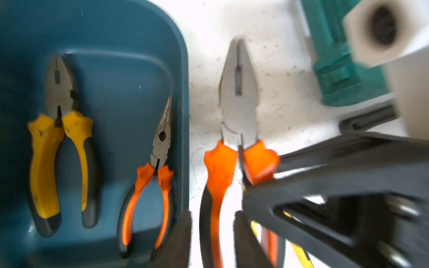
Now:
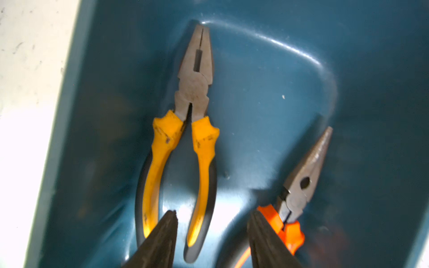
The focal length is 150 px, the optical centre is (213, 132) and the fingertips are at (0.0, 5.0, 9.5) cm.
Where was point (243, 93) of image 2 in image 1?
[109, 93]
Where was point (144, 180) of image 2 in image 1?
[29, 170]
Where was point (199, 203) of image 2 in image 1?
[82, 173]
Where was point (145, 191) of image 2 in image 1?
[31, 177]
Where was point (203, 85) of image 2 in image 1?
[66, 92]
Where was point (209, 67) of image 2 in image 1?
[67, 79]
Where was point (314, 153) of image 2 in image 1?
[163, 115]
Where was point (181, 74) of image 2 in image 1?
[47, 89]
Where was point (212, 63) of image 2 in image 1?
[70, 77]
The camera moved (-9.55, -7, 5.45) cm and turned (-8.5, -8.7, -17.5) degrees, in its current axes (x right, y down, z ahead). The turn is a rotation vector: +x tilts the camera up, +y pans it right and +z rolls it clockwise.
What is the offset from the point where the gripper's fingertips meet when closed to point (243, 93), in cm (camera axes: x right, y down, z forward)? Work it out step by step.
In image 1: (109, 93)
Lens distortion: small
Without the rotation = (109, 93) rotated by (8.5, 8.7, 17.5) degrees = (153, 47)
Disparity in x = 153 - 243 = -90 px
Pixels from centre = 153 - 213 = -60 px
Depth = (focal length * move right - pixels from centre * move ahead) / disparity = (150 * (-9.55) - (-60) * 5.45) / (-90) = (-1432.5 - (-327)) / (-90) = -1105.5 / (-90) = 12.3 cm
Right of the camera ≈ 2.4 cm
Down from the camera ≈ -3.0 cm
Offset = (right, down, depth) - fingertips = (2.4, -3.0, 12.3) - (0.0, 5.0, 9.5) = (2.4, -8.0, 2.8) cm
Would the fingertips close on that exact spot? no
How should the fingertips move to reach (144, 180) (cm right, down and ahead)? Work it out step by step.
In image 1: (29, 170)
Lens distortion: small
Without the rotation = (29, 170) rotated by (8.5, 8.7, 17.5) degrees = (78, 98)
Disparity in y = 98 - 180 = -82 px
Pixels from centre = 98 - 132 = -34 px
Depth = (focal length * move down - pixels from centre * move ahead) / disparity = (150 * (-7) - (-34) * 5.45) / (-82) = (-1050 - (-185.3)) / (-82) = -864.7 / (-82) = 10.5 cm
Right of the camera ≈ -4.8 cm
Down from the camera ≈ 3.1 cm
Offset = (right, down, depth) - fingertips = (-4.8, 3.1, 10.5) - (0.0, 5.0, 9.5) = (-4.8, -1.9, 1.0) cm
Would the fingertips close on that exact spot? no
